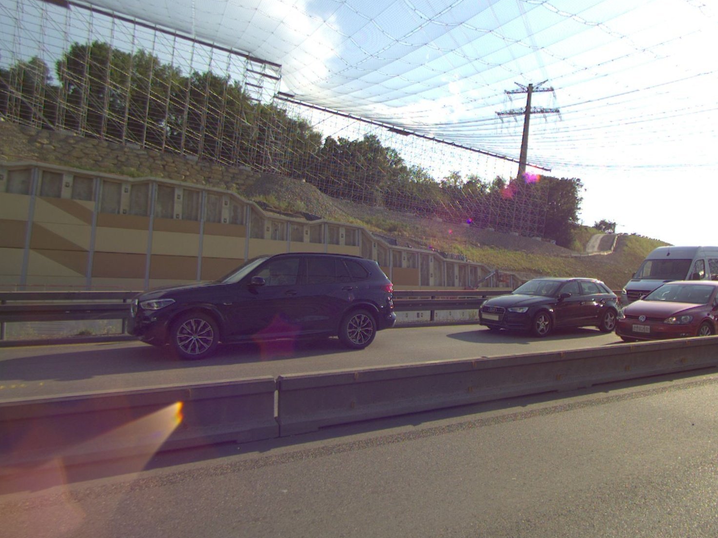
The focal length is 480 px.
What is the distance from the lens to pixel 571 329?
12076 mm

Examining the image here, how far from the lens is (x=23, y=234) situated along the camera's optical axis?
149 feet

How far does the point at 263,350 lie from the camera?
27.9 feet

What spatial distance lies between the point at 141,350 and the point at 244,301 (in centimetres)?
198

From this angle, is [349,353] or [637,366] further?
[349,353]

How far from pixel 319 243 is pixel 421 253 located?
16938 mm

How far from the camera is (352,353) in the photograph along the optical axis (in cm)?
839

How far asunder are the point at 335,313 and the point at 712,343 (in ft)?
22.0

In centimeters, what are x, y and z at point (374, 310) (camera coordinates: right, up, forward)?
(30, -79, 939)

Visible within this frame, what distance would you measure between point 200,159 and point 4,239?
30432 millimetres

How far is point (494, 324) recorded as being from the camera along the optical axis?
12729mm

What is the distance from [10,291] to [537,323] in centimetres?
1104

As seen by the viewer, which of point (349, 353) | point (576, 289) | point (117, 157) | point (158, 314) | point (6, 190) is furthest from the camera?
point (117, 157)

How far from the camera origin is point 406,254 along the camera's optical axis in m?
68.2

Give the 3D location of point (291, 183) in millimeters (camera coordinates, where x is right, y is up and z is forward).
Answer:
(-10259, 12613, 74378)

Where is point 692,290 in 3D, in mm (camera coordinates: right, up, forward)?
(8700, -543, 12083)

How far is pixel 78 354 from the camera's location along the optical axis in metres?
7.86

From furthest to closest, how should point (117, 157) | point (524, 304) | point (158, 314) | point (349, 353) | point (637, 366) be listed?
point (117, 157), point (524, 304), point (349, 353), point (158, 314), point (637, 366)

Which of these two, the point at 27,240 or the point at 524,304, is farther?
the point at 27,240

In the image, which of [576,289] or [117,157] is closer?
[576,289]

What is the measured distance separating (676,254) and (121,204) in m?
48.8

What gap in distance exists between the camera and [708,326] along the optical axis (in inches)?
385

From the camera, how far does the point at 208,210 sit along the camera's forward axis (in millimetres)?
54542
